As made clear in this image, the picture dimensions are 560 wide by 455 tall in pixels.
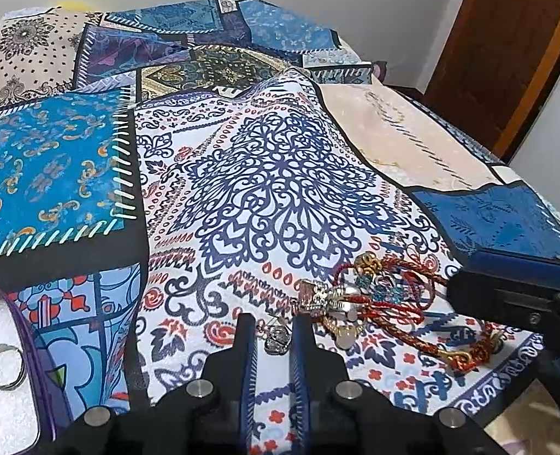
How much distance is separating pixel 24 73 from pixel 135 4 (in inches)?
38.64

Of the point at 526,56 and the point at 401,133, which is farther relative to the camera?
the point at 526,56

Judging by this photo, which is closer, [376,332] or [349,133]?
[376,332]

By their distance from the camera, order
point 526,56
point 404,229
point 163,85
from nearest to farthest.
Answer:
point 404,229 → point 163,85 → point 526,56

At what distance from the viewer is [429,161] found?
28.0 centimetres

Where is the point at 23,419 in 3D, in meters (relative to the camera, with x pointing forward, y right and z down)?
(0.083, -0.098, 0.071)

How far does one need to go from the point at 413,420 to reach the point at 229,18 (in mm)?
783

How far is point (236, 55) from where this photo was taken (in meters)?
0.441

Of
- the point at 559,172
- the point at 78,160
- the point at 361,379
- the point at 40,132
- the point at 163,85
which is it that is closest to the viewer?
the point at 361,379

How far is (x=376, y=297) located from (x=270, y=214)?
62 millimetres

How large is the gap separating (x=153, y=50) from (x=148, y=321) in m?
0.569

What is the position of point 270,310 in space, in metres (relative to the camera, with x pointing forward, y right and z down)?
(0.131, -0.004, 0.033)

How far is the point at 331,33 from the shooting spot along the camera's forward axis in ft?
2.199

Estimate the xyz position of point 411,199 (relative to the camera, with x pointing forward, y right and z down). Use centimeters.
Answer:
(19.5, 8.1, -1.8)

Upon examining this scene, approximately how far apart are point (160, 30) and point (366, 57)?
152.0 centimetres

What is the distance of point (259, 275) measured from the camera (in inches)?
5.45

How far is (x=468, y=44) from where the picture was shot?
5.146ft

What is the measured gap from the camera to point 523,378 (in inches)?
3.95

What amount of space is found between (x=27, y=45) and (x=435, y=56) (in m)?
2.239

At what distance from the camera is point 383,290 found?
14.4cm

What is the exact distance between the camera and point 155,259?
0.163 metres

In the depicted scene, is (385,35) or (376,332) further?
(385,35)

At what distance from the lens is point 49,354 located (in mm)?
128
